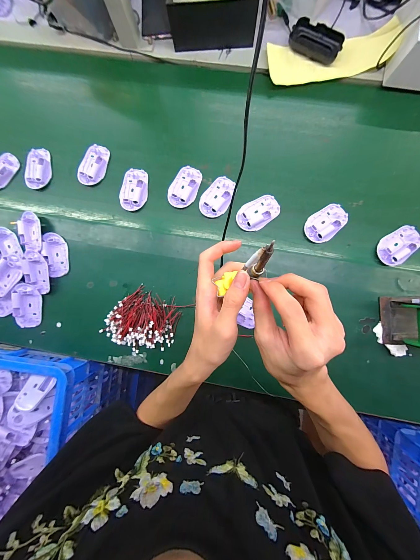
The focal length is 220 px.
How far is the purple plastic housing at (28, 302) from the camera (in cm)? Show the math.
Edges: (23, 282), (23, 328)
Real span ≈ 10.2 cm
Apparent span = 328 − 282 = 46 px
Depth = focal length × real span ÷ apparent span = 220 × 10.2 ÷ 46 = 48.8 cm
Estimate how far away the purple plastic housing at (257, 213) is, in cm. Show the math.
Edges: (238, 225), (277, 201)
Real span ≈ 10.1 cm
Apparent span = √((277 − 238)² + (225 − 201)²) = 46 px
Depth = focal length × real span ÷ apparent span = 220 × 10.1 ÷ 46 = 48.3 cm
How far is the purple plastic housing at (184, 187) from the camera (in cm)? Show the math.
Edges: (194, 168), (175, 207)
Real span ≈ 9.8 cm
Apparent span = √((194 − 175)² + (207 − 168)²) = 43 px
Depth = focal length × real span ÷ apparent span = 220 × 9.8 ÷ 43 = 50.1 cm
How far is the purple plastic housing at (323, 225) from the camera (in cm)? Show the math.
Edges: (307, 239), (342, 208)
Real span ≈ 9.9 cm
Apparent span = √((342 − 307)² + (239 − 208)²) = 47 px
Depth = focal length × real span ÷ apparent span = 220 × 9.9 ÷ 47 = 46.3 cm
